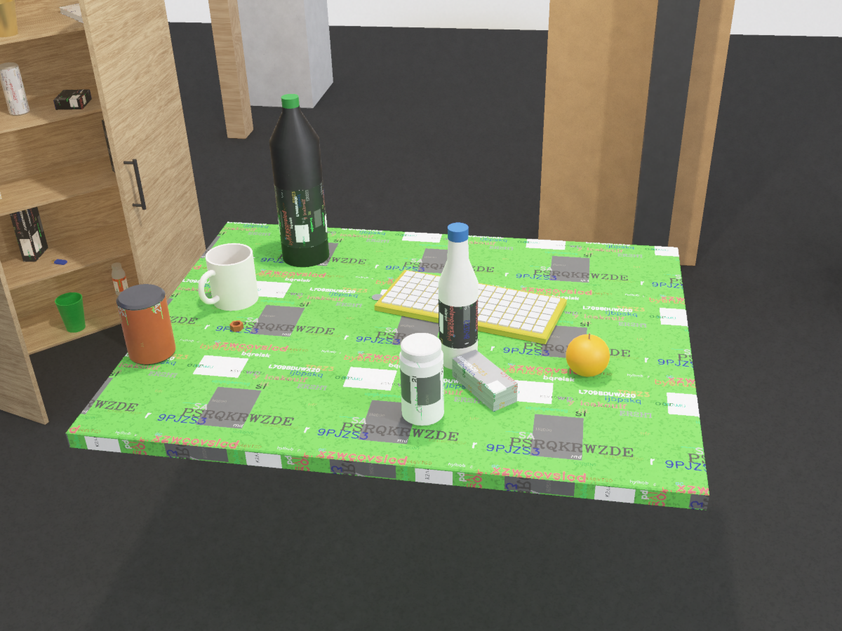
I need to know: is the box @ (485, 380) nearer the camera than the keyboard @ (493, 307) is? Answer: Yes
Please report the distance between the lens and the nut @ (236, 326). Give it in feet. Just the number. Answer: 5.1
between the bottle @ (457, 298) and pixel (308, 195) which is further from camera Answer: pixel (308, 195)
Compute the depth of pixel (441, 336) in camera coordinates. Give it in feet. Just the number. Answer: 4.7
How long would a straight line from the nut @ (236, 326) to the box @ (485, 380) be? Give it in feet. Just the number. Answer: 1.5
Camera distance of pixel (507, 303)? Give it in feet. Just the number. Answer: 5.2
